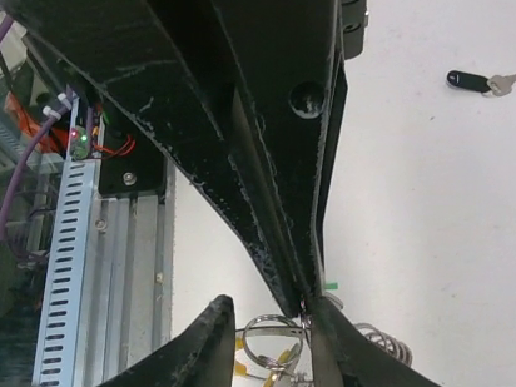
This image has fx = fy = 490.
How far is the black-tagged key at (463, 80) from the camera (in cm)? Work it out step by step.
True size ≈ 4.6 cm
Opposite edges: (447, 77), (490, 86)
Apparent size = √((490 − 447)² + (86 − 77)²) = 44 px
Depth = focal length × true size / apparent size = 490 × 4.6 / 44 = 51.2 cm
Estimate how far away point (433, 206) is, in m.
0.465
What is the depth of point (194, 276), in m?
0.457
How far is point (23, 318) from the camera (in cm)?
47.3
